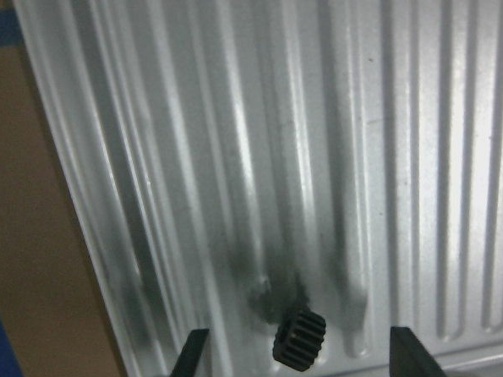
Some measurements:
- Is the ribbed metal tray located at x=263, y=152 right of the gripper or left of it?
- Left.
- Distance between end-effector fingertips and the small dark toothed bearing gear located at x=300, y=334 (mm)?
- Roughly 12 millimeters.
